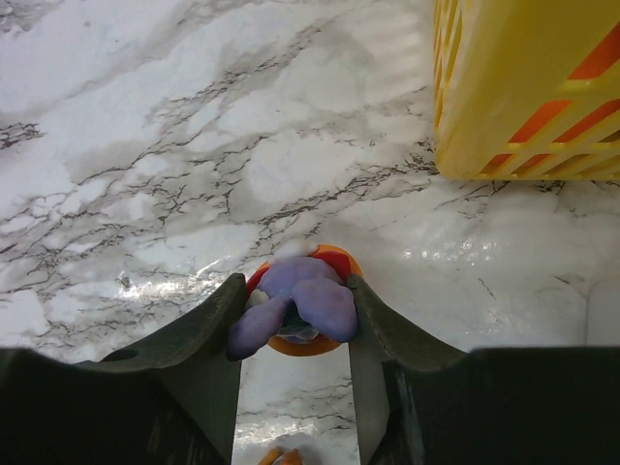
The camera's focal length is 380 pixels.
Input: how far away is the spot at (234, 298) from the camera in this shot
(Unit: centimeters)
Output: 11.8 centimeters
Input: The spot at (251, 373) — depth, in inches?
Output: 8.1 inches
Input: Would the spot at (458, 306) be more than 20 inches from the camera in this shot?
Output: No
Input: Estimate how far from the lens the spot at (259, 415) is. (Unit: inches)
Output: 7.9 inches
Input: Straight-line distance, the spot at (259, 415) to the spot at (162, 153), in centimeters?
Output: 16.3 centimeters
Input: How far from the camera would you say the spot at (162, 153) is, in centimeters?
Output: 23.4 centimeters
